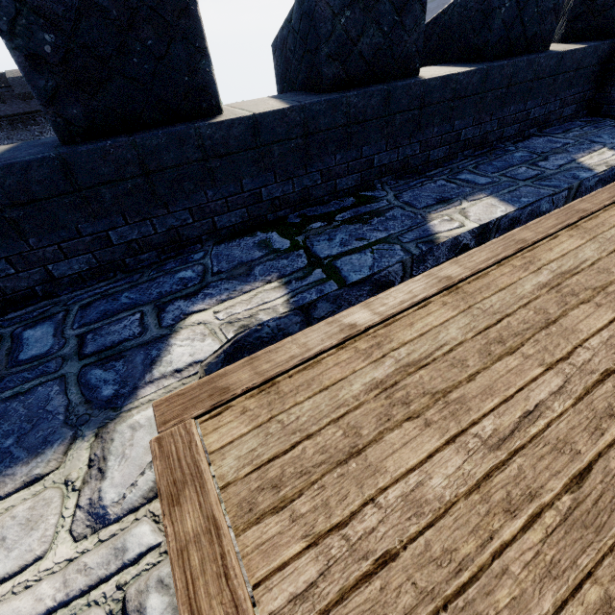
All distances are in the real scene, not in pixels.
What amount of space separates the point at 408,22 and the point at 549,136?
3.02m

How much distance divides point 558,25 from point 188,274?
7391 mm

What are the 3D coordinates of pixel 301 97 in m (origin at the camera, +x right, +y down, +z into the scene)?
(-0.07, -2.21, 3.23)

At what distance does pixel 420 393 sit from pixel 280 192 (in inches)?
100

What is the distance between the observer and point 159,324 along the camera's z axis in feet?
7.44

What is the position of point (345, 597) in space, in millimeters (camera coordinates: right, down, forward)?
(133, 1017, 1079)

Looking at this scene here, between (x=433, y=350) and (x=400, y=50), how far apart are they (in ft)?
11.5

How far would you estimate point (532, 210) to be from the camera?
3271mm

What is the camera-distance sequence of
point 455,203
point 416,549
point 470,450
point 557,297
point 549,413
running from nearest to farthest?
point 416,549 < point 470,450 < point 549,413 < point 557,297 < point 455,203

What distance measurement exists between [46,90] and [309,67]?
2.43m

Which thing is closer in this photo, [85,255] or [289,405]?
[289,405]

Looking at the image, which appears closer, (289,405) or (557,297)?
(289,405)

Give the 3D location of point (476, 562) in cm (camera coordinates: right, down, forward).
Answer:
(61, 92, 111)

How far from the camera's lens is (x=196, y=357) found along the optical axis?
6.50 feet

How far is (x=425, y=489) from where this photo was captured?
1297 mm

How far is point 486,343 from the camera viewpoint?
1847 millimetres

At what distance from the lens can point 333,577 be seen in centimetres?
111

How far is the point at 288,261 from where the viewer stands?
108 inches

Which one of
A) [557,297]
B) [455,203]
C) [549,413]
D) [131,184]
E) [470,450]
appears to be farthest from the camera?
[455,203]

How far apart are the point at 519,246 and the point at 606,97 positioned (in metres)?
5.08

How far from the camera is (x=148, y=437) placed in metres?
1.59

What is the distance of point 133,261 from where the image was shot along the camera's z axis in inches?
116

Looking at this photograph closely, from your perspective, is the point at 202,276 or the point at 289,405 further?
the point at 202,276
